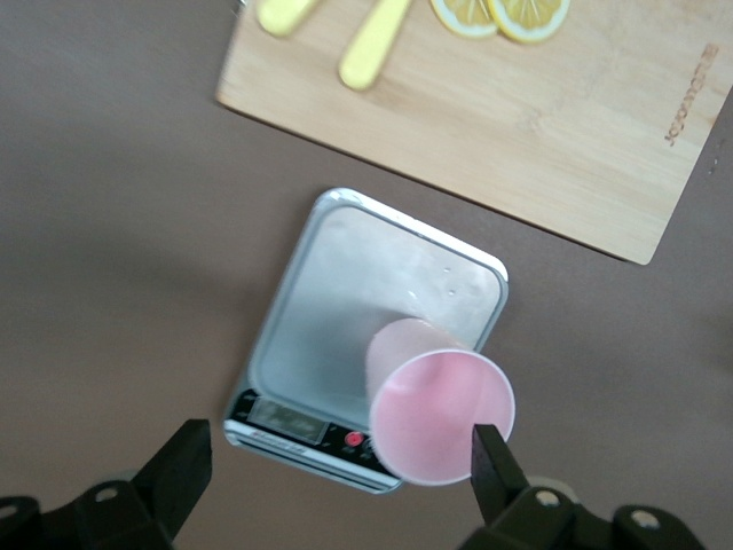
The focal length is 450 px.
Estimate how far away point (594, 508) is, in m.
0.39
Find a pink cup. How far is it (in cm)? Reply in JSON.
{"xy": [431, 389], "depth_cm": 29.3}
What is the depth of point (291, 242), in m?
0.32
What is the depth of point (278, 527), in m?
0.37
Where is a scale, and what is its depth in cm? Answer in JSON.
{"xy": [368, 268], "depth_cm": 28.9}
